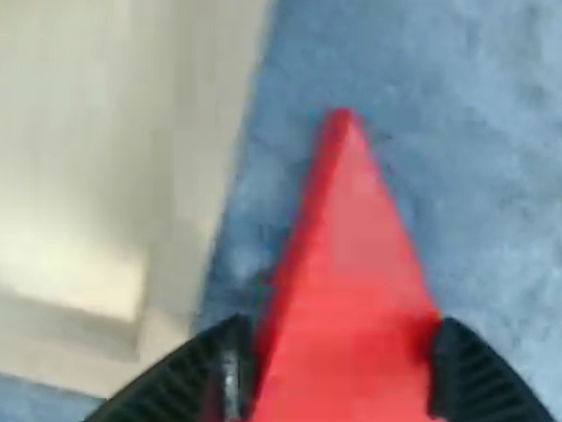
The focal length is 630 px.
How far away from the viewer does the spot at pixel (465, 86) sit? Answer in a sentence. The spot at pixel (465, 86) sits about 11.4 cm away.
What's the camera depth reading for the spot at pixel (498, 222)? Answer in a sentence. The depth is 12.2 cm.
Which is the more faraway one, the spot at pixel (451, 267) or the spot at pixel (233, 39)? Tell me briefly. the spot at pixel (451, 267)
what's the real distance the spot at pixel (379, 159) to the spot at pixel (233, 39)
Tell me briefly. 3.5 cm or so.
